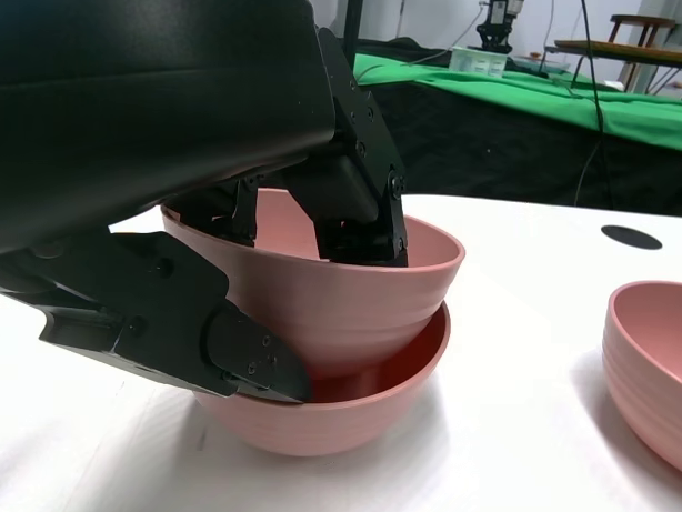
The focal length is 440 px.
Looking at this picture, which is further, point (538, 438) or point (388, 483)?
point (538, 438)

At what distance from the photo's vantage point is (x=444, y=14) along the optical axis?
1730 millimetres

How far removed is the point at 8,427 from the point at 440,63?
0.99 meters

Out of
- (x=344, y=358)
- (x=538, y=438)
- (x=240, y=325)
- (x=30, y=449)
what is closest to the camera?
(x=240, y=325)

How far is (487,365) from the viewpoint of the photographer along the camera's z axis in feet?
0.83

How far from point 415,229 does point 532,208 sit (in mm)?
362

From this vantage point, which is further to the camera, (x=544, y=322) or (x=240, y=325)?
(x=544, y=322)

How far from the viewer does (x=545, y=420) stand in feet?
0.72

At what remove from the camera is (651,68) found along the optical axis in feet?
3.59

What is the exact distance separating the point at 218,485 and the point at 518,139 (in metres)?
0.78

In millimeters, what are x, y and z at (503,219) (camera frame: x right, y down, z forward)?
(178, -40, 480)

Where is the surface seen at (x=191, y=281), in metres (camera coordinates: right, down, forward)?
(-0.032, 0.006, 0.096)

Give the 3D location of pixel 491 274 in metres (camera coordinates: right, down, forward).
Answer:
(0.123, 0.015, 0.358)

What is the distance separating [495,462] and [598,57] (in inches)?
39.83

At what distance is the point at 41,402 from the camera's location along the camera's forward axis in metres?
0.19

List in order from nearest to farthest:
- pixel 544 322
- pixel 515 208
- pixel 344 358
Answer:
pixel 344 358
pixel 544 322
pixel 515 208

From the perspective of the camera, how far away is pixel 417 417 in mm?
212

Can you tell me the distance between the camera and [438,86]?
2.516 ft

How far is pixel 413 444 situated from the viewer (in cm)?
19.7

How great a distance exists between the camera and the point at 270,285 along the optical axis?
4.91 inches

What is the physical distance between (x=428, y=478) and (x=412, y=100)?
2.308ft

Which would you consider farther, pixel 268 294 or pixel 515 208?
pixel 515 208

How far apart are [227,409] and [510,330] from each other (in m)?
0.21
